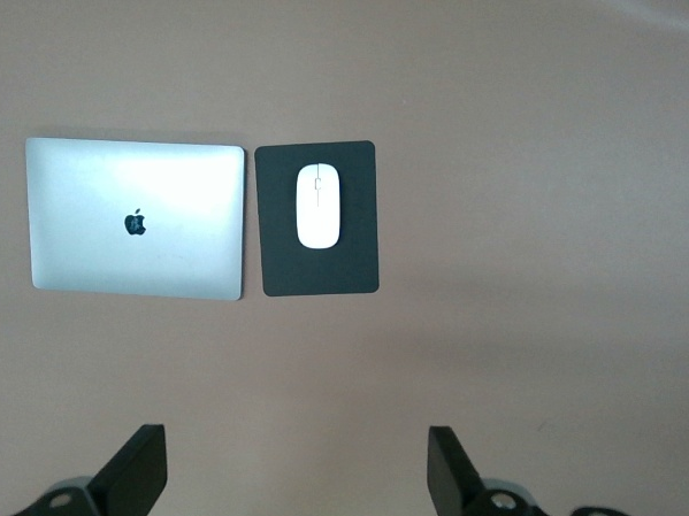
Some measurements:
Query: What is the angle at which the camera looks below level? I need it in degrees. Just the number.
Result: 84
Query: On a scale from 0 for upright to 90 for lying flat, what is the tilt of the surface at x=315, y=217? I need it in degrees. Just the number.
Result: 89
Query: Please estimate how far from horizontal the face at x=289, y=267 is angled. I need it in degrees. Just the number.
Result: 0
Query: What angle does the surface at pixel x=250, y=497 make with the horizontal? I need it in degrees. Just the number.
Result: 0
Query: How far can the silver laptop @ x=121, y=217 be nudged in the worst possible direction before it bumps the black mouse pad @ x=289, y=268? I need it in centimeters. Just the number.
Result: 1.5
